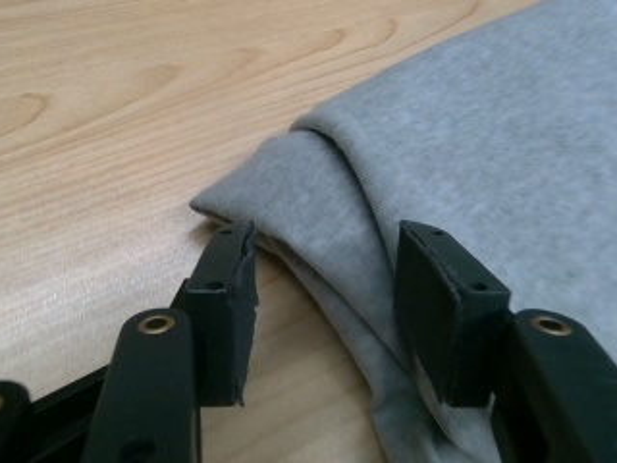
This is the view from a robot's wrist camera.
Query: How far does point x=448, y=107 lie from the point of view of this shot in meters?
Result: 0.167 m.
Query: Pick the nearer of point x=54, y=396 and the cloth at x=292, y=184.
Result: Point x=54, y=396.
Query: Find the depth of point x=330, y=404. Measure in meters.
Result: 0.124 m.
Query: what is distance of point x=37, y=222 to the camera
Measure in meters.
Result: 0.125 m.
